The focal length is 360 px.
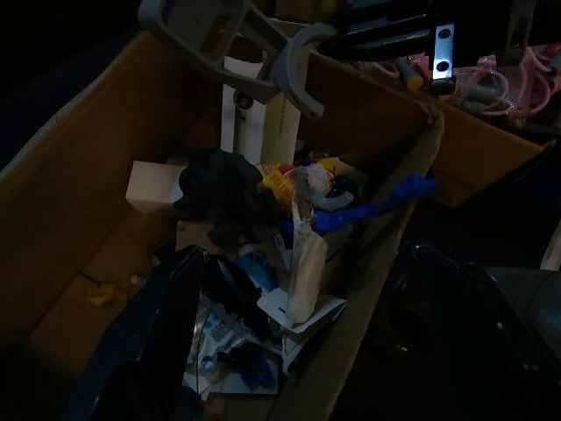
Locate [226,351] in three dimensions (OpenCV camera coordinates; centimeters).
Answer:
(-5.8, 14.3, 36.3)

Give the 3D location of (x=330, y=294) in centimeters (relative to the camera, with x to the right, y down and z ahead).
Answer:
(4.6, 8.6, 36.8)

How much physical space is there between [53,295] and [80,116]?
20.3 centimetres

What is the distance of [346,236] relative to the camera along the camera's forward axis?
386 mm

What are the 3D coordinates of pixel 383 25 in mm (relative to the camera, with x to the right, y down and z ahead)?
(65, -122, 238)

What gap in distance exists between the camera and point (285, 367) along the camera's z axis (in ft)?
1.095

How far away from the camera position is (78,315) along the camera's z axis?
38.3cm

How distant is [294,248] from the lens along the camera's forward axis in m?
0.339

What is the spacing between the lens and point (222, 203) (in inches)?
13.45

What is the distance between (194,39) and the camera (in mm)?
208

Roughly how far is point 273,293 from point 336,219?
0.101 meters

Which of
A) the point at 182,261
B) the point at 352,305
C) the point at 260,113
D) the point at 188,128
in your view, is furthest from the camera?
the point at 188,128

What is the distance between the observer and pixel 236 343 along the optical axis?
1.200 ft

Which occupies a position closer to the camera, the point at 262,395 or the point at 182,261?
the point at 182,261

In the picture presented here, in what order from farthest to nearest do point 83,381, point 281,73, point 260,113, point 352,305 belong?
point 260,113 > point 352,305 > point 281,73 > point 83,381

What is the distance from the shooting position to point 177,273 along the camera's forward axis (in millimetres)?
85

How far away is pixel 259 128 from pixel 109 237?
0.219 meters

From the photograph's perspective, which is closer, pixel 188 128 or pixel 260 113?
pixel 260 113

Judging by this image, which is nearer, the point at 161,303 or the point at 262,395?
the point at 161,303

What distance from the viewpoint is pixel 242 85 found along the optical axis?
0.747ft

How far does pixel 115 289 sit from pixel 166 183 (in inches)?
5.10

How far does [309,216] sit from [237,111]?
151mm

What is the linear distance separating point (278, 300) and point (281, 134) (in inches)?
7.33
